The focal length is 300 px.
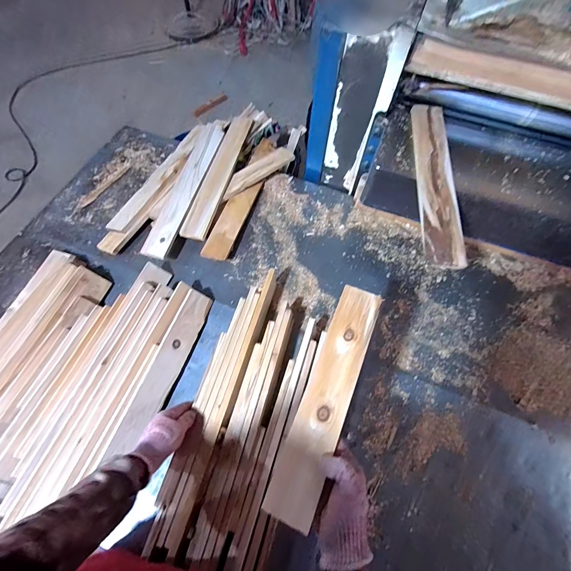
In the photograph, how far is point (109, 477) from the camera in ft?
1.406

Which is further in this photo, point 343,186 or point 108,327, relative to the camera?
point 343,186

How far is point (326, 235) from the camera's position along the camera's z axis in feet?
2.882

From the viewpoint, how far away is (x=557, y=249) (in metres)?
0.653

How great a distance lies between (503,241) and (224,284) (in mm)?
675

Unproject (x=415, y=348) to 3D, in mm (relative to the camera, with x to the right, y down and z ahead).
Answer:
(316, 154, 738)

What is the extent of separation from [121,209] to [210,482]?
73.2cm

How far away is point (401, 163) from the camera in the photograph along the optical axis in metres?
0.652

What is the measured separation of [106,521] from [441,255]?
2.095 feet

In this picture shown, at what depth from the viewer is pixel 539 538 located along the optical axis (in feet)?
1.894

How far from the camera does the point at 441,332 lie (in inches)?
29.94

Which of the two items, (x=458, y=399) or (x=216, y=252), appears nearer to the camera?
(x=458, y=399)

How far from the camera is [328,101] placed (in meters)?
0.737

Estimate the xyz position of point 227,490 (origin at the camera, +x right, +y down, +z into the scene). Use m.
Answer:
(-0.104, 0.370, 0.547)

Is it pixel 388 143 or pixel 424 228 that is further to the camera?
pixel 388 143

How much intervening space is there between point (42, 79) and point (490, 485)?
3036 mm

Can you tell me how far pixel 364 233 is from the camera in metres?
0.879

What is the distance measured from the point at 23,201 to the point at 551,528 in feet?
7.982

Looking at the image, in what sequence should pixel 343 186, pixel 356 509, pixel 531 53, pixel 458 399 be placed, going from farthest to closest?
pixel 343 186 > pixel 458 399 > pixel 531 53 > pixel 356 509

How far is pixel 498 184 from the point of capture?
0.635 m

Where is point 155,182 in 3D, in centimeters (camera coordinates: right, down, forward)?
(-38.3, -30.2, 89.3)

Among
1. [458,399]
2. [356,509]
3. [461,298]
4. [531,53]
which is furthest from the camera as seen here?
[461,298]

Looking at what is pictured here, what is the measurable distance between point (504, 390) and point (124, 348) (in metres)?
0.866
